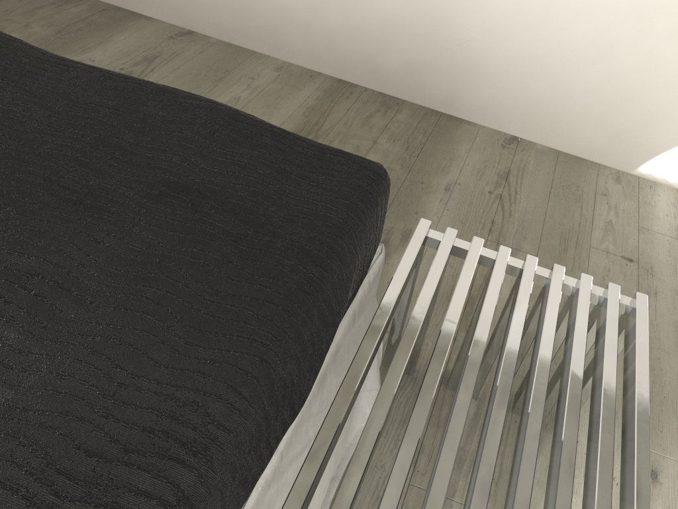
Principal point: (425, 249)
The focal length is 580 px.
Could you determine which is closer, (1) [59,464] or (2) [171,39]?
(1) [59,464]

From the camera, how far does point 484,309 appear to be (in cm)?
127

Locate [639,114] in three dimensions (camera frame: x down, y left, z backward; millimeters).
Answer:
(-631, -993, -2688)

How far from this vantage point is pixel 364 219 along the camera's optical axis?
109 centimetres

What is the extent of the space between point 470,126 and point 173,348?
2.32m

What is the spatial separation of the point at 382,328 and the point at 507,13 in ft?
6.23

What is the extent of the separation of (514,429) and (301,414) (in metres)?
0.86

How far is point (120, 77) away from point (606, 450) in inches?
48.8

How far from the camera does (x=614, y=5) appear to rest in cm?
243

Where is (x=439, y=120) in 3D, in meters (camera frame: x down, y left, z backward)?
(-0.65, -0.07, -2.89)

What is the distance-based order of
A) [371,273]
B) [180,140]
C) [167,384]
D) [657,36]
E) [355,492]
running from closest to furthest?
[167,384] → [355,492] → [180,140] → [371,273] → [657,36]

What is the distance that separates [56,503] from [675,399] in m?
1.79

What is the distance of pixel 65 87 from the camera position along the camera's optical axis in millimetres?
1167

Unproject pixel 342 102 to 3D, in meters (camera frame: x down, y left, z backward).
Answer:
(-0.73, 0.41, -2.84)

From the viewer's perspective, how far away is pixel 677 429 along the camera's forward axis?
1.82 m

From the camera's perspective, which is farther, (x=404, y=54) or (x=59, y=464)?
(x=404, y=54)

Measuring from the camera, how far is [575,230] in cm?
246

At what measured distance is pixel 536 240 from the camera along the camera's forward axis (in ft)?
7.75

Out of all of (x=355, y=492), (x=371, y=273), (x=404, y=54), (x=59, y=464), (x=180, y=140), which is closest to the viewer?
(x=59, y=464)

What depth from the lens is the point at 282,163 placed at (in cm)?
113

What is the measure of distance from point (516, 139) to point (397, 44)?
2.45 feet

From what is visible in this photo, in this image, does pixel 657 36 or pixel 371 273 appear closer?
pixel 371 273

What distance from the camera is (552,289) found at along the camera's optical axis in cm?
135
